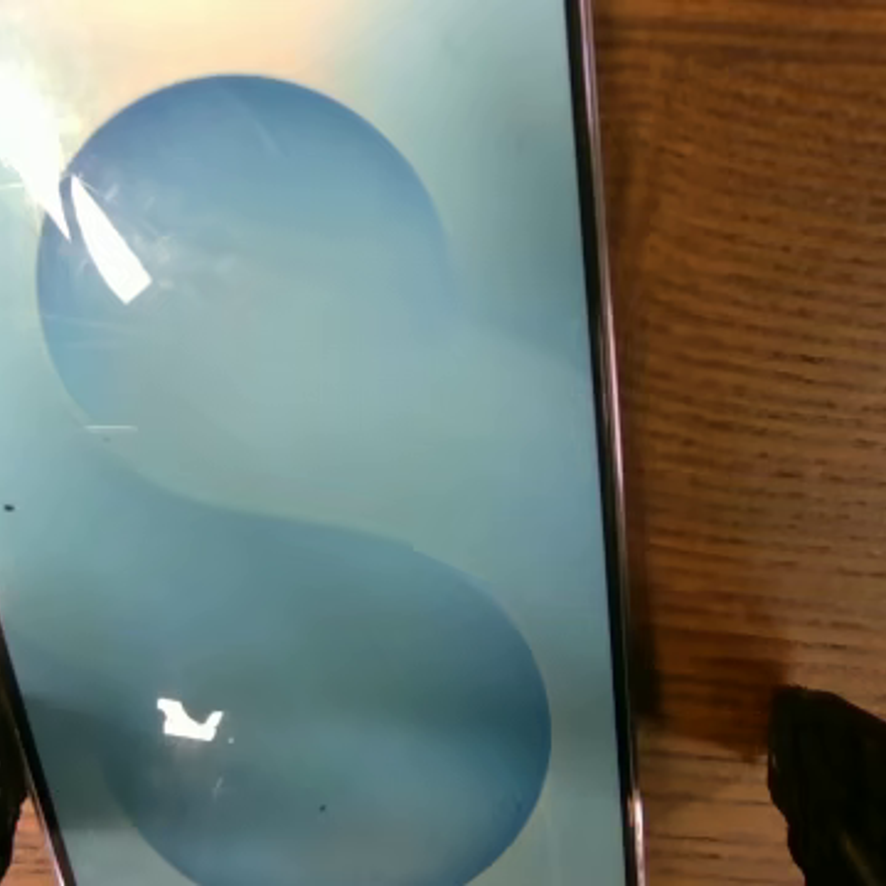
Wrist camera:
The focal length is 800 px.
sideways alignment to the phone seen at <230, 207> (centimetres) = 2 to the left
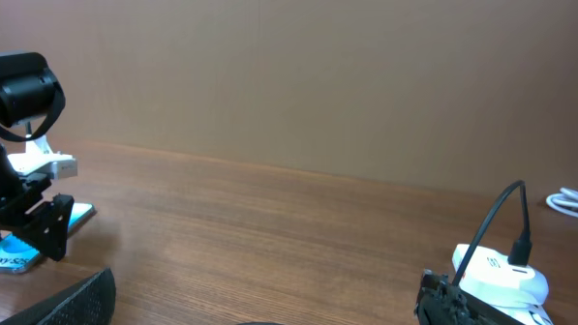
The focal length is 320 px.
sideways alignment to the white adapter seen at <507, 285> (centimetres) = 22 to the right
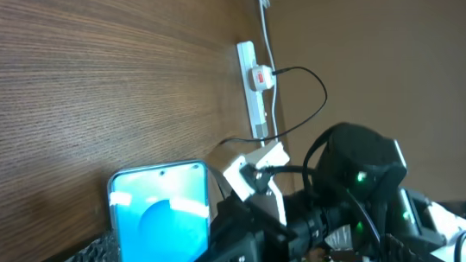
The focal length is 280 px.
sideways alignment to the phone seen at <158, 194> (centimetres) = 7 to the left
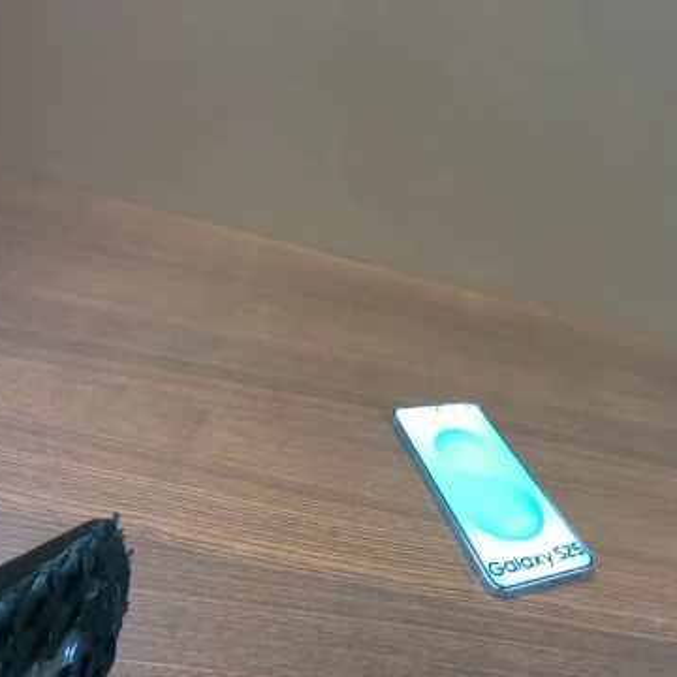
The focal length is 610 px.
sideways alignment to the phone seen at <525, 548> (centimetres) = 6 to the right
